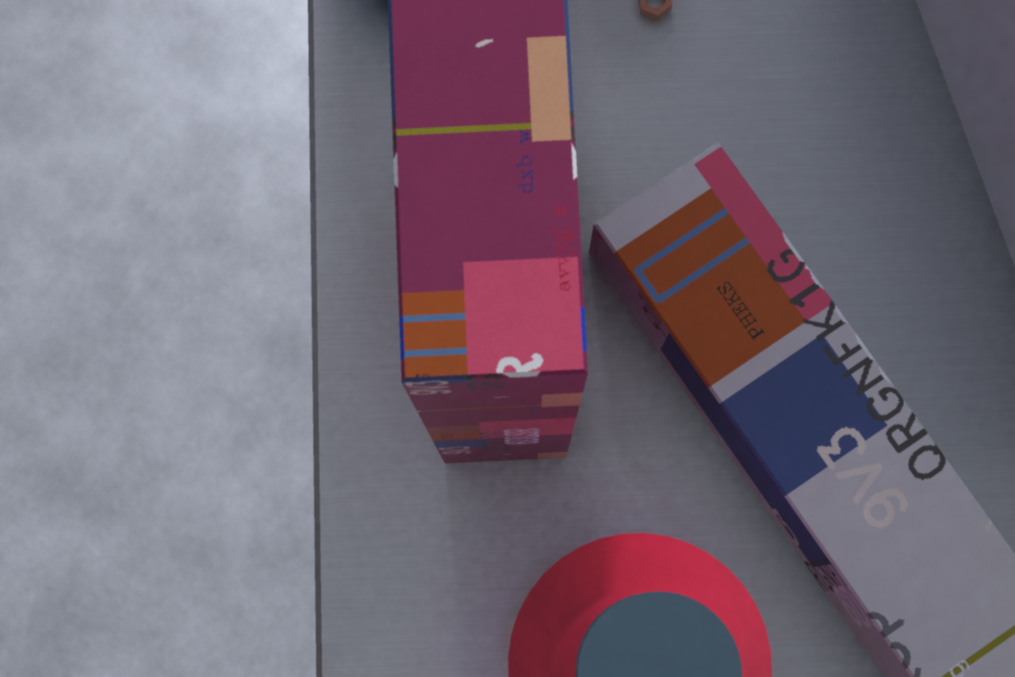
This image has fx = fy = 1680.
closer: the box at [488, 225] or the surface at [896, 660]: the box at [488, 225]
dist the box at [488, 225] to the surface at [884, 429]: 17 centimeters
depth of the surface at [834, 329]: 46 centimeters
deeper of the surface at [18, 593] and the surface at [884, 429]: the surface at [18, 593]
direct distance the surface at [896, 660]–the surface at [834, 329]: 9 centimeters
the surface at [93, 268] depth estimate: 127 centimeters
range to the surface at [527, 184]: 32 centimeters
